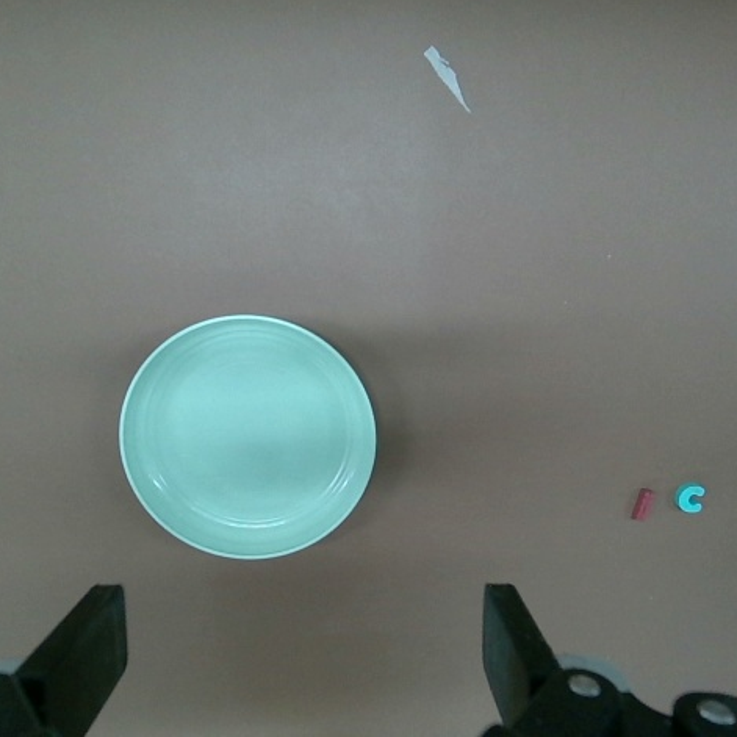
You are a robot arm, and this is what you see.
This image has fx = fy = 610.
Query: Ignore everything else; how wide is the green plate near 248,420?
Result: ~19.7 centimetres
Query: Let me know the depth of the green plate near 248,420.
Result: ~48.8 centimetres
